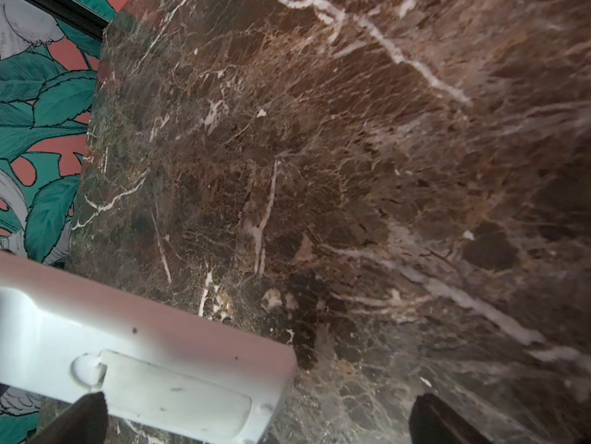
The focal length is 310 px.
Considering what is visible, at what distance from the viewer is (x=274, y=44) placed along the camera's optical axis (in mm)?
225

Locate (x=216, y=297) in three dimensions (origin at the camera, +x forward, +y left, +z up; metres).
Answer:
(0.220, 0.059, -0.053)

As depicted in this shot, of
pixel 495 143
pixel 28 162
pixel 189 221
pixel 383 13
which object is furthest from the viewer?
pixel 28 162

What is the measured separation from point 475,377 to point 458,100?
0.342 ft

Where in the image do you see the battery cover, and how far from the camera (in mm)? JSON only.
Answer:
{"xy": [177, 394], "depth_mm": 111}

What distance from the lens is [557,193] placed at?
4.64 inches

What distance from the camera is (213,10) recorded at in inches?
11.36

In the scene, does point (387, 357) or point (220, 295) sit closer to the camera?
point (387, 357)

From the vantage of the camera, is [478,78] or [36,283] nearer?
[36,283]

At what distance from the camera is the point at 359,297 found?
15.4 centimetres

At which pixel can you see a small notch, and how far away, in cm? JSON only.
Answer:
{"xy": [87, 369], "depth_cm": 10.4}

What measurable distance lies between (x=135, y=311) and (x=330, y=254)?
100 millimetres

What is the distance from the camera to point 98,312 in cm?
10.1

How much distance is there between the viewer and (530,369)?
113mm

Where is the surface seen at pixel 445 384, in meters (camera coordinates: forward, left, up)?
(0.127, -0.058, -0.060)

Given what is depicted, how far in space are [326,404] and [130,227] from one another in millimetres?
288

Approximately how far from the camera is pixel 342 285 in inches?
6.32

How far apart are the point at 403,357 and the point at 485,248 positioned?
0.174 feet

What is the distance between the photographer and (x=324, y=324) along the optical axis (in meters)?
0.163
